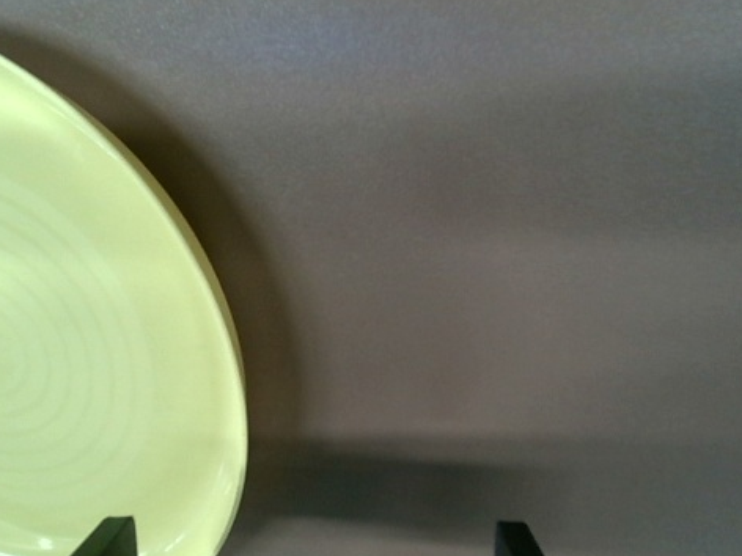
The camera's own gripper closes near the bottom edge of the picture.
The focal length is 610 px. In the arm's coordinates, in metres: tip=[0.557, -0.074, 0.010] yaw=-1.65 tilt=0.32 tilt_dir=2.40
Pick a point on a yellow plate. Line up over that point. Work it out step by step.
Yellow plate: pixel (49, 379)
Going straight down, the gripper lands at: (333, 504)
Gap right in the image ~ -0.083 m
Gap up in the image ~ 0.036 m
Image right, in the arm's axes = (cos(yaw), sin(yaw)) = (cos(-1.65), sin(-1.65)) = (-0.079, -0.997)
Image up, in the arm's axes = (-sin(yaw), cos(yaw)) = (0.997, -0.079)
Move = gap right * image right + gap up * image up = -0.083 * (-0.079, -0.997) + 0.036 * (0.997, -0.079) = (0.042, 0.080) m
Target = tip + move = (0.557, -0.074) + (0.042, 0.080) = (0.599, 0.006) m
Distance to move = sqrt(0.042**2 + 0.080**2) = 0.090 m
Lined up before moving (within 0.02 m)? 0.090 >= 0.02, so no
